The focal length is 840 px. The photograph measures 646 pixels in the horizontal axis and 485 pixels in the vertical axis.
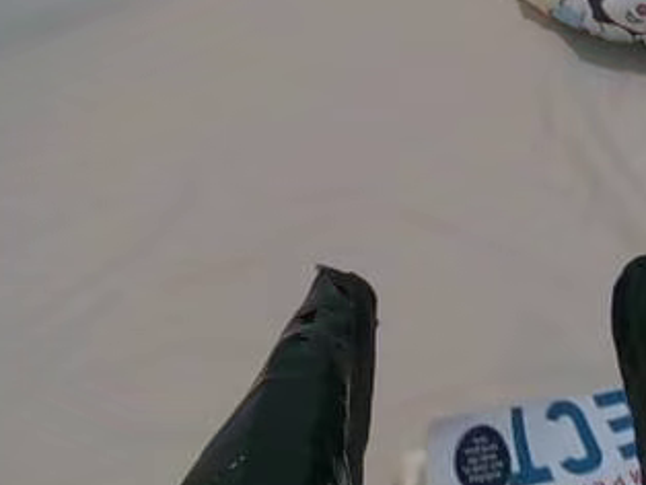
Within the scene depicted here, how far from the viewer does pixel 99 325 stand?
0.604 meters

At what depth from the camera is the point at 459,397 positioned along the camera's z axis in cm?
49.7

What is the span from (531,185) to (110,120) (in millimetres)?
405

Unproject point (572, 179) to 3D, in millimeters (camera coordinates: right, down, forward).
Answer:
(180, -45, 592)

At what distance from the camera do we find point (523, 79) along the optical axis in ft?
2.239

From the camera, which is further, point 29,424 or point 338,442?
point 29,424

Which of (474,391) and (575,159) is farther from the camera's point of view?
(575,159)

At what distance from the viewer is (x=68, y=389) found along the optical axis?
57.0 cm

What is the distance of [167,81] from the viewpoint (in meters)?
0.811

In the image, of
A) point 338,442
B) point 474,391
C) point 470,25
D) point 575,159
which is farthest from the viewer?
point 470,25

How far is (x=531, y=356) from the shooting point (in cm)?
50.4

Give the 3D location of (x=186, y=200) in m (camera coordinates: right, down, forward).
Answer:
(-0.108, -0.034, 0.689)

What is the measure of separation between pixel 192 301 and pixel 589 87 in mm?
350

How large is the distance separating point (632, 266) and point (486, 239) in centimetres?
48.2

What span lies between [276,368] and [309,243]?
1.740 feet

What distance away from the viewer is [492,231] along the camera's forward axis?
22.79 inches

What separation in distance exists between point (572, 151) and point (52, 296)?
399 millimetres

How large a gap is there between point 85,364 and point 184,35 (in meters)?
0.394

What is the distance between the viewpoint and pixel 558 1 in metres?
0.684

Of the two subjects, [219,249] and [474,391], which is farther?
[219,249]

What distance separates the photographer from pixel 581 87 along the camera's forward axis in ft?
2.158

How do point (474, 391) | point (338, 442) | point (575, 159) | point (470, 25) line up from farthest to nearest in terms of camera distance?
point (470, 25), point (575, 159), point (474, 391), point (338, 442)

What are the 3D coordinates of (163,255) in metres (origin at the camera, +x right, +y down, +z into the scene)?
(-0.118, 0.010, 0.643)
